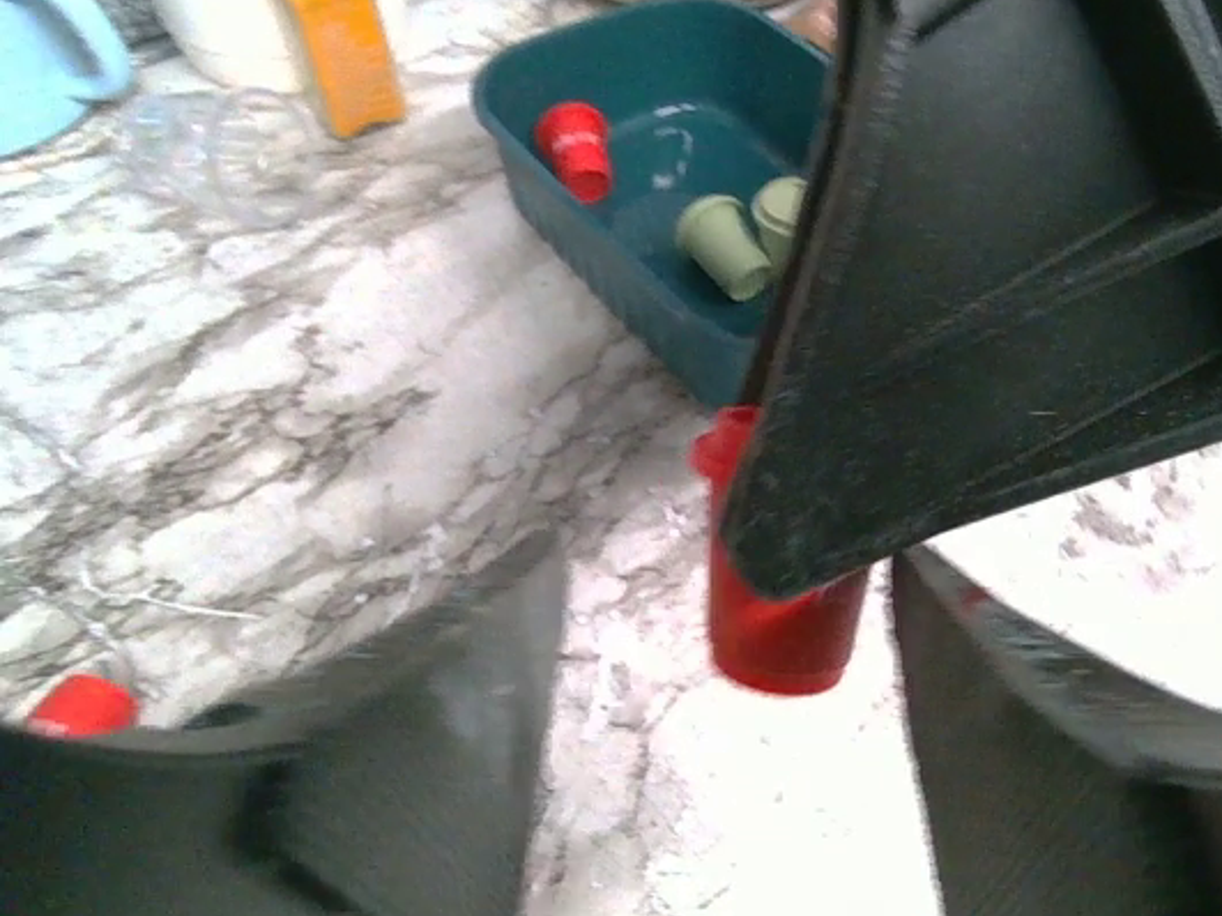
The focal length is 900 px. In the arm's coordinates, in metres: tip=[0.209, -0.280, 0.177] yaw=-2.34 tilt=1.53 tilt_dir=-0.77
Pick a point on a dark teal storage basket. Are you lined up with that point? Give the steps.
Dark teal storage basket: pixel (707, 93)
Where the gripper would land if it went straight down: (680, 827)
Error right in the picture ≈ 0.001 m
Error up in the picture ≈ 0.384 m
Picture right, in the arm's axes = (cos(yaw), sin(yaw)) = (cos(-2.34), sin(-2.34)) = (-0.696, -0.718)
Picture up, in the arm's axes = (-sin(yaw), cos(yaw)) = (0.718, -0.696)
Move = error right × picture right + error up × picture up = 0.001 × (-0.696, -0.718) + 0.384 × (0.718, -0.696) = (0.275, -0.268) m
Goal = tip + move = (0.209, -0.280) + (0.275, -0.268) = (0.484, -0.548) m
Distance to move = √(0.275² + (-0.268)²) = 0.384 m
Lined up (within 0.02 m)? 0.384 ≥ 0.02, so no
